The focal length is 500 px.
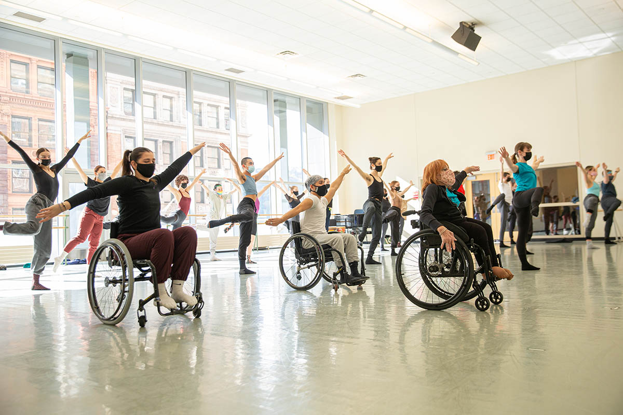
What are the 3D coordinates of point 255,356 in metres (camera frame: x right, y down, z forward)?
(-0.26, 0.68, 2.26)

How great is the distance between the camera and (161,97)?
36.9 ft

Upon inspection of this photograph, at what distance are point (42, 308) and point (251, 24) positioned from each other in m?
6.22

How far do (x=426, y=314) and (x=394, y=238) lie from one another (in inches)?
202

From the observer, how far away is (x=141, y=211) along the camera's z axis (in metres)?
3.19

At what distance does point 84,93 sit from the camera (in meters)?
9.85

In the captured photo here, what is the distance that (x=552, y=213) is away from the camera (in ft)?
38.9

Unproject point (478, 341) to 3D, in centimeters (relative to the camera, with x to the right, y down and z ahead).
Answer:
(79, 64, 236)

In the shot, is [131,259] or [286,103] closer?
[131,259]

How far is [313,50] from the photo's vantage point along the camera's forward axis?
10.1 m

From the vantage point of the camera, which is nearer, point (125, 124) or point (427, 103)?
point (125, 124)

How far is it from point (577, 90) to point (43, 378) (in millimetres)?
12249

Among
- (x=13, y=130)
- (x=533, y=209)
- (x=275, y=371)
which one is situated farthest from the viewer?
(x=13, y=130)

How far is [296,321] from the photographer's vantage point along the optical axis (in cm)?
304

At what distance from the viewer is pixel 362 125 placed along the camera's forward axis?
15375 millimetres

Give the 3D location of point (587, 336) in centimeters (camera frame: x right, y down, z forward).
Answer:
(132, 62, 238)

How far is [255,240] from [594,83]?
8.41 m

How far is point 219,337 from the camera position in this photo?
2.65m

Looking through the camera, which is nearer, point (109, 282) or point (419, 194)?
point (109, 282)

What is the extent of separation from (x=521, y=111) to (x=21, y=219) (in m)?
11.1

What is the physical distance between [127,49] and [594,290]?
29.7ft

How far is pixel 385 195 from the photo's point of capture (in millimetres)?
7633

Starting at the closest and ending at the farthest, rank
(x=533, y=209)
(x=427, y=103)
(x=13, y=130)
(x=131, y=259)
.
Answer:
(x=131, y=259), (x=533, y=209), (x=13, y=130), (x=427, y=103)
